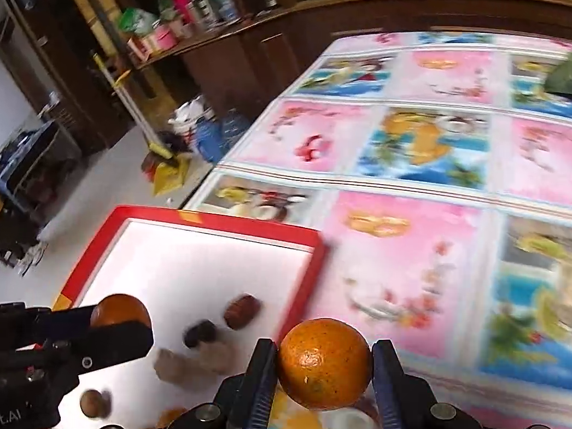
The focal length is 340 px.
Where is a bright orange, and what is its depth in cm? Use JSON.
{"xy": [324, 363], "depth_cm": 11.0}
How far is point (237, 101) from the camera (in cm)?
148.1
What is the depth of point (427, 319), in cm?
21.0
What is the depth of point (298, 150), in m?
0.360
